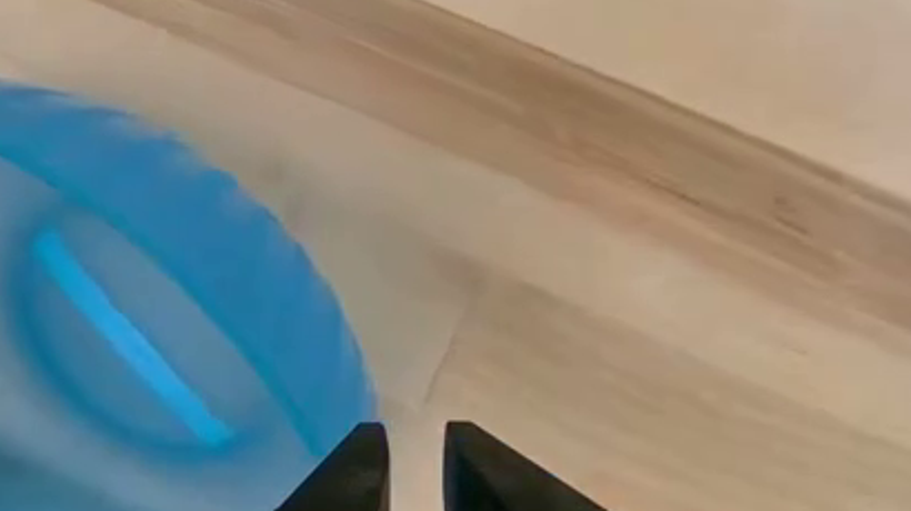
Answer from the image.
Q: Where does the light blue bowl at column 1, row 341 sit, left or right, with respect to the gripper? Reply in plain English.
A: To center on the light blue bowl at column 1, row 341, the arm must translate left.
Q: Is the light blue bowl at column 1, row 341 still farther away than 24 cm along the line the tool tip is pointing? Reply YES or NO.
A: NO
